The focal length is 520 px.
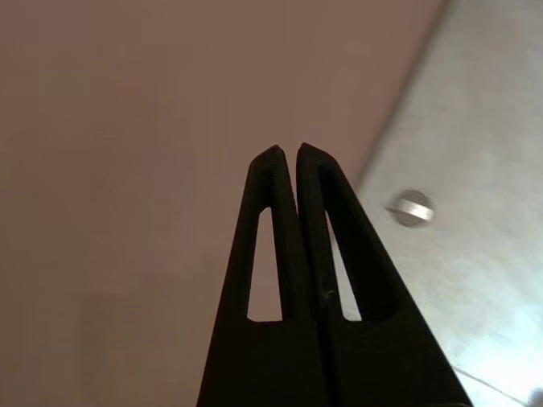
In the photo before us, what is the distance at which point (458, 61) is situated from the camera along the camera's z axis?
867mm

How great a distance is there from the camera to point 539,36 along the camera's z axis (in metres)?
0.862

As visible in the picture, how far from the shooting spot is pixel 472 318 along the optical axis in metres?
0.737

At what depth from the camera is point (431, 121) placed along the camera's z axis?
0.840 metres

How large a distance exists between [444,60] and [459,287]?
373mm

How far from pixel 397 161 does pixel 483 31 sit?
0.274 meters

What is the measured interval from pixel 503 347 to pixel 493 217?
18.2cm

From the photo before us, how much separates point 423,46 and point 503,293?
1.333 ft

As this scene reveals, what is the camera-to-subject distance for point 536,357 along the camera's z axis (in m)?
0.706

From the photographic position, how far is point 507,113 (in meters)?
0.828

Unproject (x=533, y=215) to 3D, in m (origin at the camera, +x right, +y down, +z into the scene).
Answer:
(0.376, 0.017, 0.773)

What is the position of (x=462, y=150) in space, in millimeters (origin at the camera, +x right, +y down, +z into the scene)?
(292, -83, 819)

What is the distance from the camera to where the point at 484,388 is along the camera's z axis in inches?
27.75

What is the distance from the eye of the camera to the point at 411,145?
0.832m

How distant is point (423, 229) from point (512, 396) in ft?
0.805

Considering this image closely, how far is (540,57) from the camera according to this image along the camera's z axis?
849mm

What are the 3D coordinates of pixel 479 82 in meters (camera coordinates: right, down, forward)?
(0.331, -0.195, 0.850)
